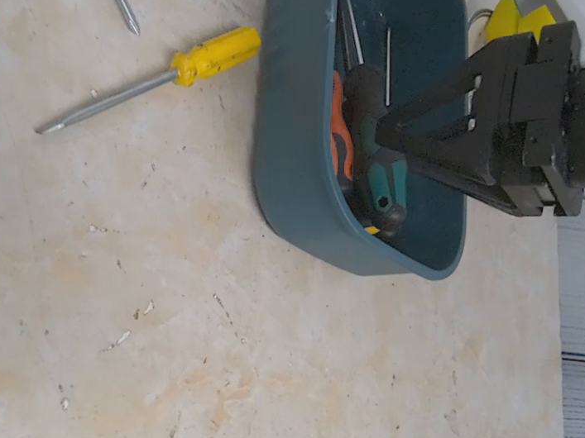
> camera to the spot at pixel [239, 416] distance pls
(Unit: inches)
Roughly 12.2 inches from the viewpoint.
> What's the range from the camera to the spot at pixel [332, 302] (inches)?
Roughly 15.7 inches from the viewpoint.
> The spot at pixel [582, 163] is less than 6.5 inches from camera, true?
no
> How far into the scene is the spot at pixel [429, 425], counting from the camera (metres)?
That's 0.477 metres.
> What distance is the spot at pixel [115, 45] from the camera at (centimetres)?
About 28.6 centimetres.
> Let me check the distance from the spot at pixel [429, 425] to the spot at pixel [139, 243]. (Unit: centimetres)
Just about 31.3 centimetres.
